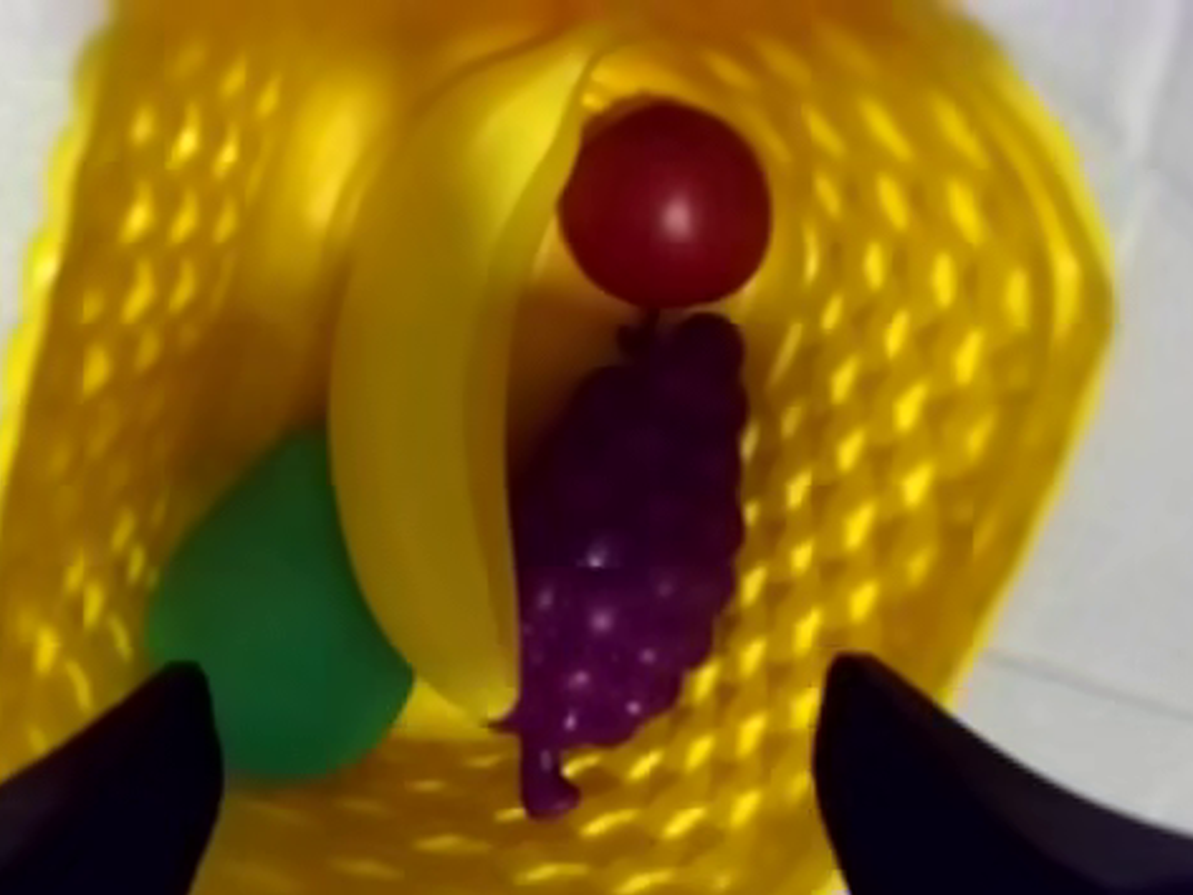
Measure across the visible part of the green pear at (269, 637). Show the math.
Real size ≈ 6.6 cm
Endpoints: (218, 502), (321, 774)
Size in the image = √((321 − 218)² + (774 − 502)²) = 291 px
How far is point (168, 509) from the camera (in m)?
0.213
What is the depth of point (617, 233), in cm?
20.4
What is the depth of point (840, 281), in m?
0.224
